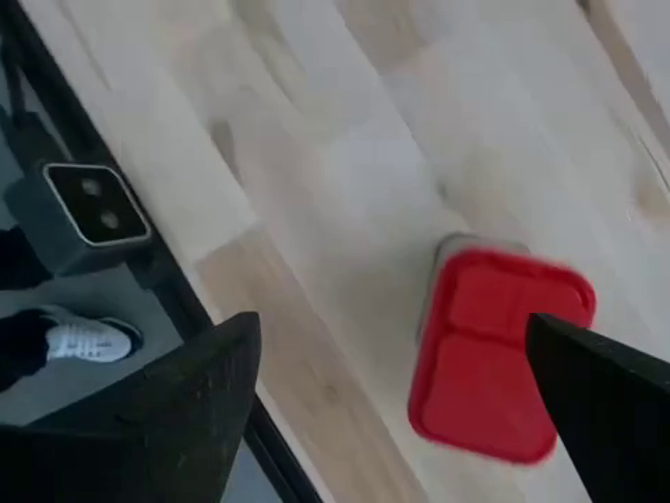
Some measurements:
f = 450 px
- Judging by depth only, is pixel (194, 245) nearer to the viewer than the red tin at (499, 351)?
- no
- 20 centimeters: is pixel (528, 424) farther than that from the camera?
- no
